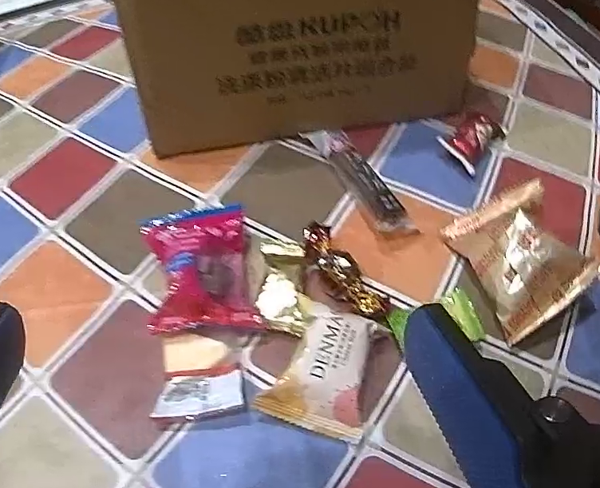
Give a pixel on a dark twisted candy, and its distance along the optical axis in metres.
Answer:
[339,267], 0.251 metres

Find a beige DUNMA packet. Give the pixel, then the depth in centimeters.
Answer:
(327, 375), 21.0 centimeters

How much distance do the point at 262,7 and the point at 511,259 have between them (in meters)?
0.194

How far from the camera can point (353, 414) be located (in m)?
0.209

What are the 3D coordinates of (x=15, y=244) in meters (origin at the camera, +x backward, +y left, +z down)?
(-0.284, 0.185, 0.005)

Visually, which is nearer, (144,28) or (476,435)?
(476,435)

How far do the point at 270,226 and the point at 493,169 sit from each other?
0.160 meters

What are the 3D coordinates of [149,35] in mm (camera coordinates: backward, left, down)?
(-252, 84, -118)

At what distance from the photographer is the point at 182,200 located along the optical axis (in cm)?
30.8

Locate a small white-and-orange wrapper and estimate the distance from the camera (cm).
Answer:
(199,383), 22.2 cm

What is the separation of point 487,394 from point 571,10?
38.18 inches

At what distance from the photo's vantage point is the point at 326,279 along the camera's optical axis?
0.259 metres

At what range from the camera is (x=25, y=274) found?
27.0 cm

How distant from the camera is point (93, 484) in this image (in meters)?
0.196

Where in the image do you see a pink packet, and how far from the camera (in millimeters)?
(199,271), 241 millimeters

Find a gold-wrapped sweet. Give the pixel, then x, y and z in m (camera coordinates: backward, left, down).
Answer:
(283, 295), at (-0.253, 0.008, 0.027)

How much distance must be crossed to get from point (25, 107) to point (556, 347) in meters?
0.452

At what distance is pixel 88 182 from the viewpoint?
320 mm

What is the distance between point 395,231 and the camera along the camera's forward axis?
29.0 cm

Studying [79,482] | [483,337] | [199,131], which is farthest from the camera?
[199,131]

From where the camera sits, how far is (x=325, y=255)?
0.260 meters

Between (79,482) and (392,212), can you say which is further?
(392,212)
